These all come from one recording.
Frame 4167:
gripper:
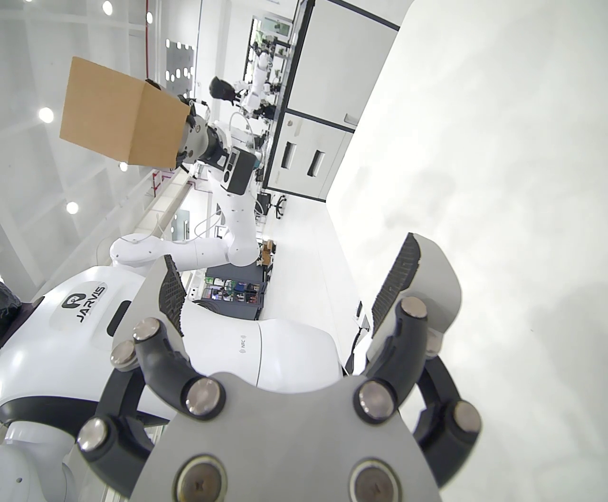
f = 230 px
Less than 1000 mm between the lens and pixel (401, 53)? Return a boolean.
true

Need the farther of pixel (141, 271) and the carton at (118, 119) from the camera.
pixel (141, 271)

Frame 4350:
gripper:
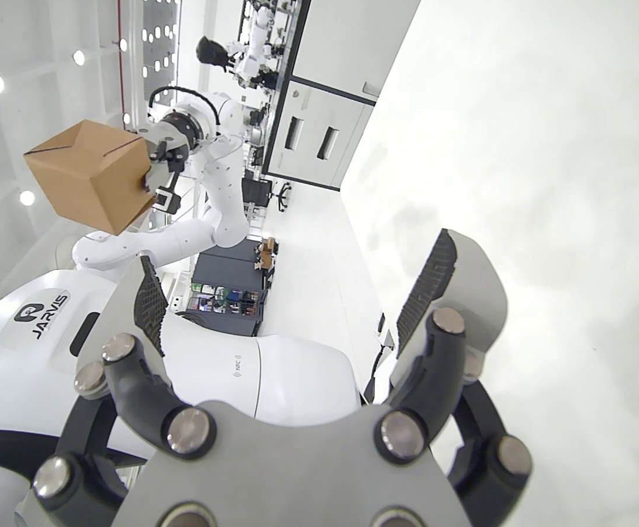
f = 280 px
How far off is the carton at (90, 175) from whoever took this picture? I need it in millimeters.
approximately 233 mm

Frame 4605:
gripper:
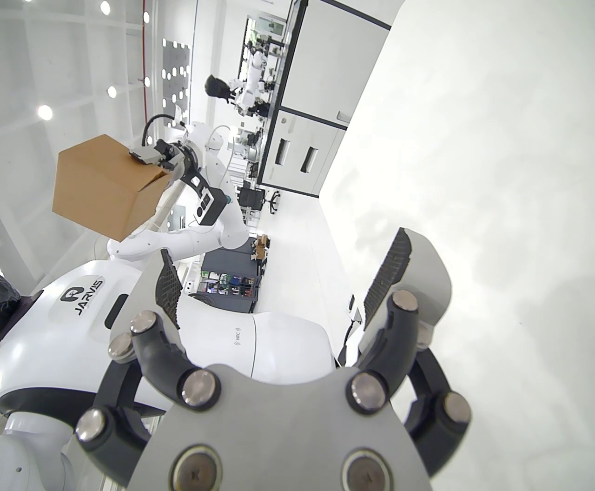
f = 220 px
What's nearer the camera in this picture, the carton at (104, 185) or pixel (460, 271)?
the carton at (104, 185)

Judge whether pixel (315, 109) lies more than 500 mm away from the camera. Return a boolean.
true

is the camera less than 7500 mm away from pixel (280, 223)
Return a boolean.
true

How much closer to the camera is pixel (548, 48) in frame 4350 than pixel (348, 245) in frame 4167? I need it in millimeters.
321 mm

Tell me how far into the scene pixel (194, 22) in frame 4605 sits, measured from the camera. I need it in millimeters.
approximately 5343 mm

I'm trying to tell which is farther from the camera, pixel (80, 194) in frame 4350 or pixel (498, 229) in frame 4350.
pixel (498, 229) in frame 4350

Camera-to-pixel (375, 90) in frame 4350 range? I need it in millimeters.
approximately 867 mm

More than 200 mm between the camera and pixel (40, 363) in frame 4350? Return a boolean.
true

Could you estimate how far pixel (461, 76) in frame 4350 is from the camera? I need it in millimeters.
approximately 410 mm

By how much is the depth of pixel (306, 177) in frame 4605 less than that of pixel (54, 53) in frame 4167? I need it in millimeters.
2458 mm

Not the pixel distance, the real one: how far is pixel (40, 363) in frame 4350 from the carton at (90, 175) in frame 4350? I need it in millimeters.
approximately 252 mm

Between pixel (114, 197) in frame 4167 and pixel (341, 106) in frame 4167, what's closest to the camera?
pixel (341, 106) in frame 4167

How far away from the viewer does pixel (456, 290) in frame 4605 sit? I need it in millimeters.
approximately 281 mm

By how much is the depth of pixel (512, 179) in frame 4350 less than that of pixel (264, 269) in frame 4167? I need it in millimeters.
4629 mm

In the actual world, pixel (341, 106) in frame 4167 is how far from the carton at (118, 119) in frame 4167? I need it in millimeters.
approximately 838 mm

